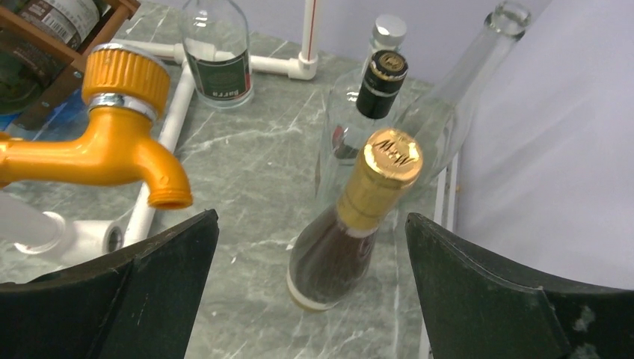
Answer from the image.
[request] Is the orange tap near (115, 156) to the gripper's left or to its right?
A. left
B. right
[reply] A. left
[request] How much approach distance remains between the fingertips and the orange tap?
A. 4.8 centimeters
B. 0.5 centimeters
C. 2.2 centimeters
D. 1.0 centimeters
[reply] C. 2.2 centimeters
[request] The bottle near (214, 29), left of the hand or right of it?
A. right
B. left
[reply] B. left
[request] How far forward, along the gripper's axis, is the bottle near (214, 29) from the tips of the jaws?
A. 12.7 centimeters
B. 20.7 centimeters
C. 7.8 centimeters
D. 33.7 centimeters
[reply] D. 33.7 centimeters
